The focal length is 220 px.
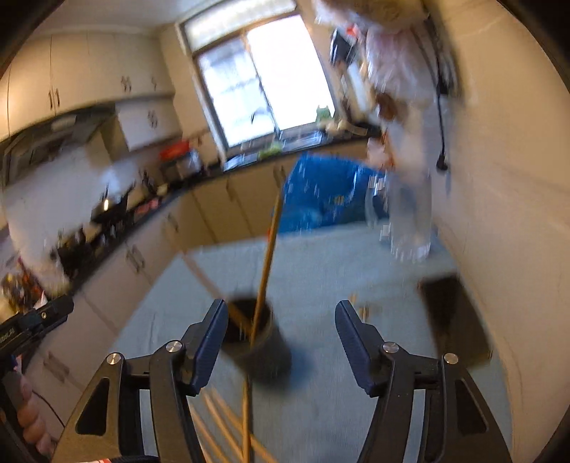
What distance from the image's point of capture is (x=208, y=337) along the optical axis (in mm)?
83

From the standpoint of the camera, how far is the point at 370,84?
60.4 cm

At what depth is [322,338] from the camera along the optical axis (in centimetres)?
28.5

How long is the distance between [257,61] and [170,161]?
1.198 meters

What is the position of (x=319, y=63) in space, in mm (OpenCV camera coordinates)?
(331, -1558, 1356)

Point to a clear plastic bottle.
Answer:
(410,221)

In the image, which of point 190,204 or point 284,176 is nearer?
point 284,176

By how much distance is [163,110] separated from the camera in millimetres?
1551

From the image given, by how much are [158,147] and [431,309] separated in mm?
2425

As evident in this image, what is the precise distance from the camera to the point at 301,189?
2.373ft

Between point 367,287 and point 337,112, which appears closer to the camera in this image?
point 367,287

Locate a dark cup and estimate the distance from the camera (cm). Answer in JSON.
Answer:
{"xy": [264, 342], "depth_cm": 20.0}

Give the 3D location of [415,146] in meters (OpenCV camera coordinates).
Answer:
(0.491, -0.363, 0.627)

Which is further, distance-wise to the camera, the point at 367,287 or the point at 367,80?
the point at 367,80

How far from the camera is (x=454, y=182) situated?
41.2 centimetres

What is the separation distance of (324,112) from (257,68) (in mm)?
746

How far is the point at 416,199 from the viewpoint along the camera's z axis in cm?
28.8

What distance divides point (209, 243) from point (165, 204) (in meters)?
0.540

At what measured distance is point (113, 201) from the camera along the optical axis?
1.070 m
